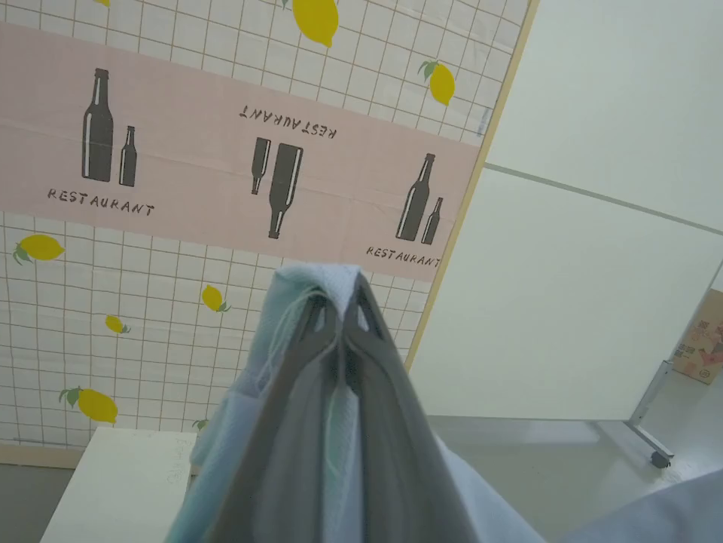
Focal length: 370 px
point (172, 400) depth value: 80.8 centimeters
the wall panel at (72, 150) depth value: 57.9 centimeters
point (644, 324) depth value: 124.7 centimeters
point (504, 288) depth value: 108.6 centimeters
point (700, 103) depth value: 87.9 centimeters
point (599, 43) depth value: 76.7 centimeters
